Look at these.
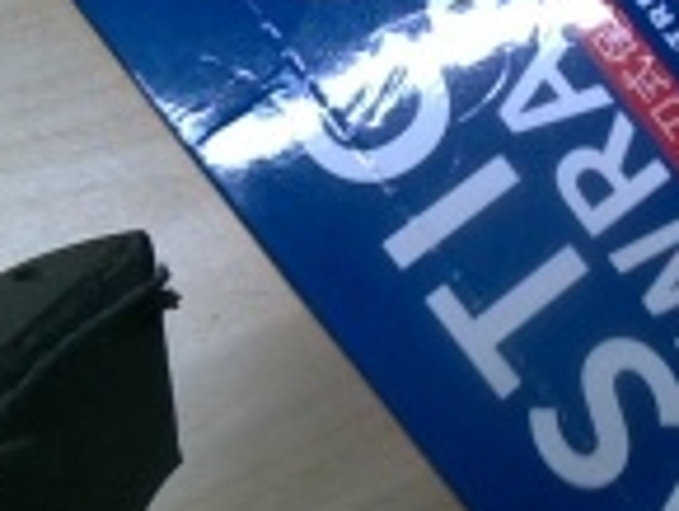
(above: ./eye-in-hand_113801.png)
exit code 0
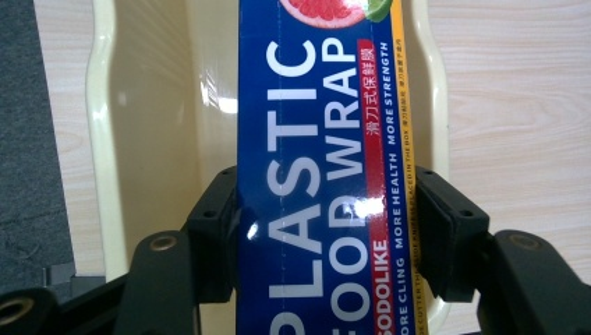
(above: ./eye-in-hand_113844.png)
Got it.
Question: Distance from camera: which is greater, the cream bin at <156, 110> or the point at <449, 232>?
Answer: The cream bin at <156, 110>

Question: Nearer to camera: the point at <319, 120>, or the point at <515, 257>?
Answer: The point at <515, 257>

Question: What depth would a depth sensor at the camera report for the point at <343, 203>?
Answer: Around 85mm

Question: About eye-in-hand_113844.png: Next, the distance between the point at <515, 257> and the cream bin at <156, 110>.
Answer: Around 191mm

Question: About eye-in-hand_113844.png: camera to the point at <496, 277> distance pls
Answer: Around 63mm

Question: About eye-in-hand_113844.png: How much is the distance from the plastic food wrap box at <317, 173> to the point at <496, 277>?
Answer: Around 48mm

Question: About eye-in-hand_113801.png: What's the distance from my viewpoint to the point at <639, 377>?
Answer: Around 90mm

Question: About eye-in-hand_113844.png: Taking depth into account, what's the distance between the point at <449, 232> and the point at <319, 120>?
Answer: Around 45mm

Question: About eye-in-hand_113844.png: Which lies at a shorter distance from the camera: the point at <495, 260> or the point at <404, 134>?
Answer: The point at <495, 260>

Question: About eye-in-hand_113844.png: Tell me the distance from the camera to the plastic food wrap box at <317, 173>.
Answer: Around 87mm

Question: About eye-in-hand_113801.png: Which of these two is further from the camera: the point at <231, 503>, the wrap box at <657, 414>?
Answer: The point at <231, 503>

